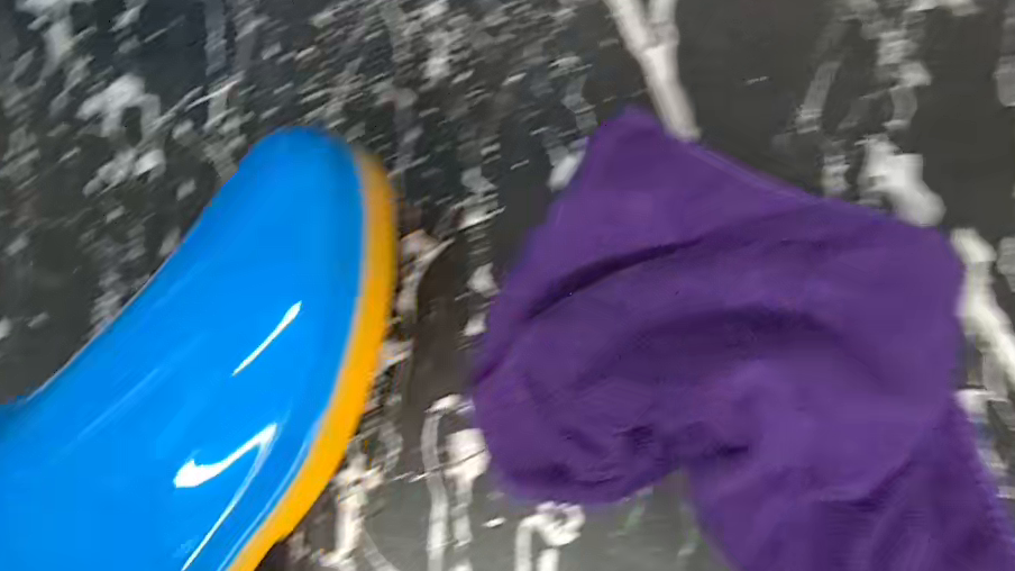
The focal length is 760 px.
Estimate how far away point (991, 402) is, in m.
0.282
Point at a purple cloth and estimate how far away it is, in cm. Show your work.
Location: (724, 327)
Edge pixels: (707, 533), (914, 227)
Span in the image = √((914 − 707)² + (533 − 227)²) = 369 px
Physical span ≈ 12.5 cm
Distance = focal length × physical span / span in the image = 760 × 12.5 / 369 = 25.7 cm
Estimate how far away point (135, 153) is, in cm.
30.9
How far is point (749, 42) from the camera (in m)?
0.299
